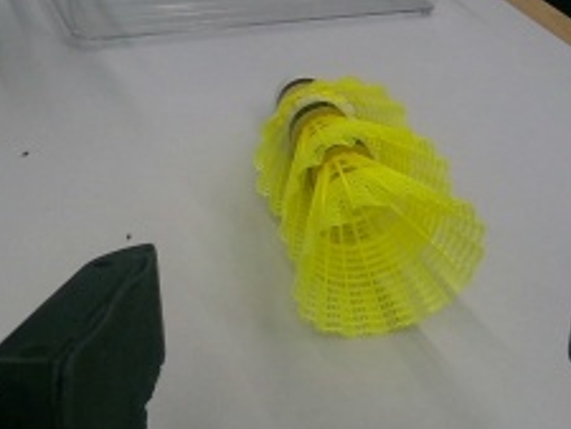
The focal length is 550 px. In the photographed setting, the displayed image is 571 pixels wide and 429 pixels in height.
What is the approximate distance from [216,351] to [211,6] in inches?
9.14

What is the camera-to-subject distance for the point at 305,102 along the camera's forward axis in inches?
8.73

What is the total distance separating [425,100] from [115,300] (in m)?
0.274

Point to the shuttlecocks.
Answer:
[359,204]

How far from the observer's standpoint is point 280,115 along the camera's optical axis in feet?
0.749

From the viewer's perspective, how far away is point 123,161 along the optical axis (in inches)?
9.41

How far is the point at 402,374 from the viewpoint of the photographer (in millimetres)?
187

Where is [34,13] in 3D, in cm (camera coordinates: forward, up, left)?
(30.8, 10.7, 13.4)

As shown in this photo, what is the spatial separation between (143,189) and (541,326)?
17.0 centimetres

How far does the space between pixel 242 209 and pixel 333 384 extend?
0.275 feet

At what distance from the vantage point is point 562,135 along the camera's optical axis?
317 mm

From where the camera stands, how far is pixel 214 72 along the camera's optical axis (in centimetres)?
29.9

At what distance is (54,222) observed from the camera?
0.687 feet

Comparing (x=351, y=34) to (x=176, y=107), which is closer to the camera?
(x=176, y=107)

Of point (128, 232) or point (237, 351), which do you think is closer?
point (237, 351)

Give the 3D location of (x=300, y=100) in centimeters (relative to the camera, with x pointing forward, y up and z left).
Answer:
(22.5, 4.6, -0.7)

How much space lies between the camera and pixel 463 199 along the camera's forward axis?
261 mm

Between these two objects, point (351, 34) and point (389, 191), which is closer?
point (389, 191)
